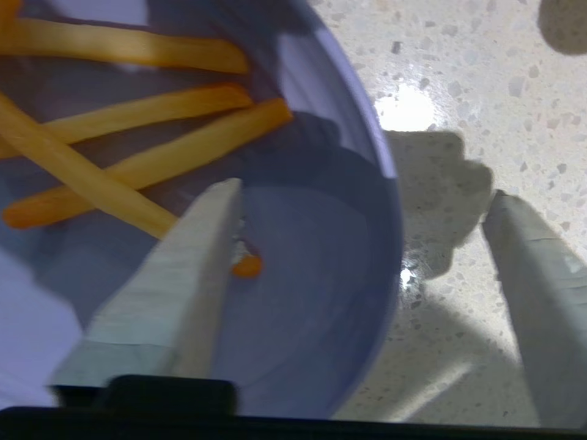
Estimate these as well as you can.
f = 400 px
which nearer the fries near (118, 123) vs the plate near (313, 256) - the fries
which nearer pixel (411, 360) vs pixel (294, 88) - pixel (294, 88)
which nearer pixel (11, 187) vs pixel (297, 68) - pixel (297, 68)
